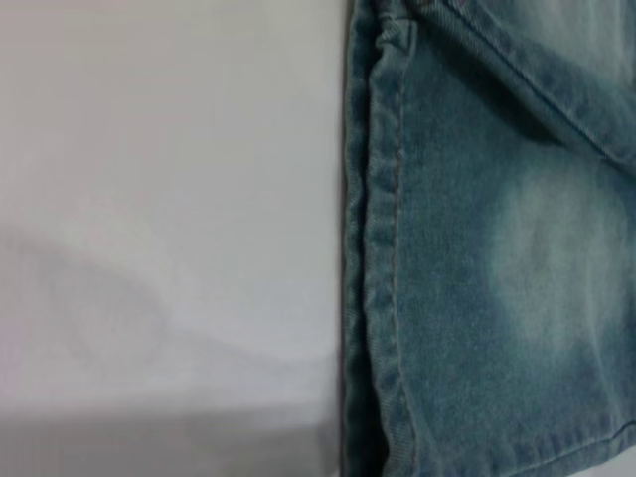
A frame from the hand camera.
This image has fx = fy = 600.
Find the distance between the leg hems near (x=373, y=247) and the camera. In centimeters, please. 19.8 cm
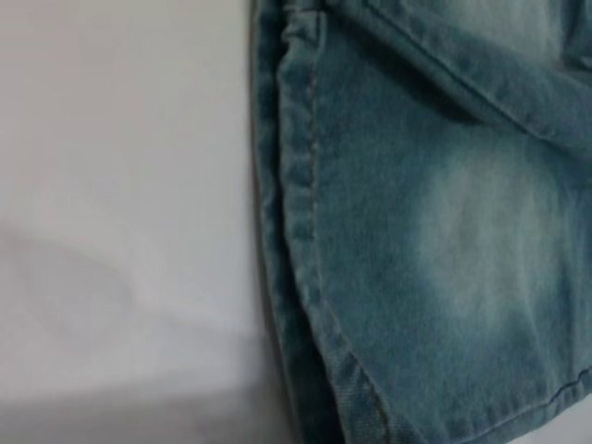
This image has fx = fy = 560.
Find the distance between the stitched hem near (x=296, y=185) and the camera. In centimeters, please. 18.4 cm
